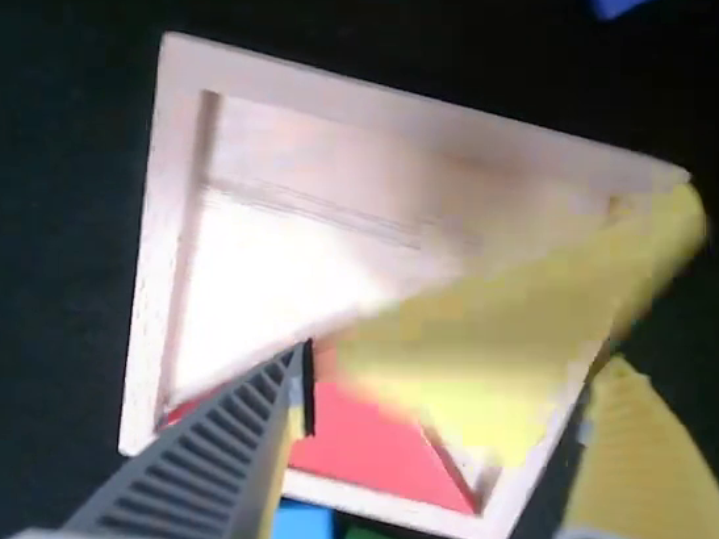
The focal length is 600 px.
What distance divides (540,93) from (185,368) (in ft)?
0.392

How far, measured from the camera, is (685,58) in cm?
13.3

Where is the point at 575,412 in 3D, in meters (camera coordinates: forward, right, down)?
(0.170, 0.061, 0.040)

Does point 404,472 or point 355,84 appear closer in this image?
point 355,84

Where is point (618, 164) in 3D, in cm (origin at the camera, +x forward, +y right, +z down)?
(13.9, 5.9, -2.4)

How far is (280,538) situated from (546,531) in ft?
0.273

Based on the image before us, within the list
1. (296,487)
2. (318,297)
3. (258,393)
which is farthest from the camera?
(296,487)

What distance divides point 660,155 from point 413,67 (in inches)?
2.40

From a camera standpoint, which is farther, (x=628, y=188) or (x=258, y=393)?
(x=628, y=188)

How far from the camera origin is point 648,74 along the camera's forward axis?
13.5 cm

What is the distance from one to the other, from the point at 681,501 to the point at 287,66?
0.111 m

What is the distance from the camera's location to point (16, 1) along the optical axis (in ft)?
0.448

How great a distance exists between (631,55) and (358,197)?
0.224 feet

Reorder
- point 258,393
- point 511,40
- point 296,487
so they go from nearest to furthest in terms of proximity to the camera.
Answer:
point 258,393 < point 511,40 < point 296,487

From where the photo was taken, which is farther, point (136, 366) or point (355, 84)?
point (136, 366)

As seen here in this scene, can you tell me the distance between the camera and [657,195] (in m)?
0.140

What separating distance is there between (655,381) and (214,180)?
0.129 metres

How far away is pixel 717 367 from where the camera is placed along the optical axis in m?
0.162

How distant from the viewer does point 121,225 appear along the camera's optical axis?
15.8 cm

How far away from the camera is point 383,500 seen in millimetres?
179

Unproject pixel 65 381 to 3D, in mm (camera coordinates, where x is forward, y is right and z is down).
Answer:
(180, -89, 34)

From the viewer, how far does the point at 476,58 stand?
13.6cm

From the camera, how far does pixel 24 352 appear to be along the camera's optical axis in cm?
17.6
